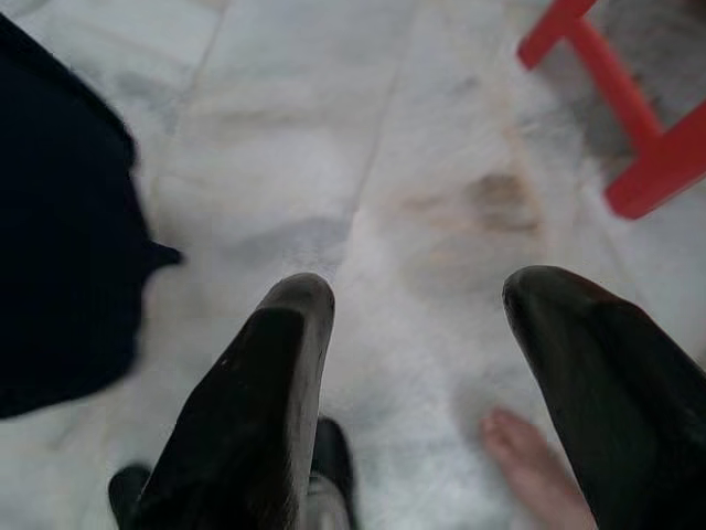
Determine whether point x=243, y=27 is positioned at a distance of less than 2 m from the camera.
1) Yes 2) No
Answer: 1
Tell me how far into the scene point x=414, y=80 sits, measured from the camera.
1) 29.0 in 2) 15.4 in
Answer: 1
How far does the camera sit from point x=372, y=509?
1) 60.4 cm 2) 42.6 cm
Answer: 1
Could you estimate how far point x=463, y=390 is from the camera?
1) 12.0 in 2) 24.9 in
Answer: 2
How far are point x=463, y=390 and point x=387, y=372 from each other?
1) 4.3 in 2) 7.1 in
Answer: 1
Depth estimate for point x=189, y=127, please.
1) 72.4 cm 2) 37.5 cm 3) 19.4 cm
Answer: 1
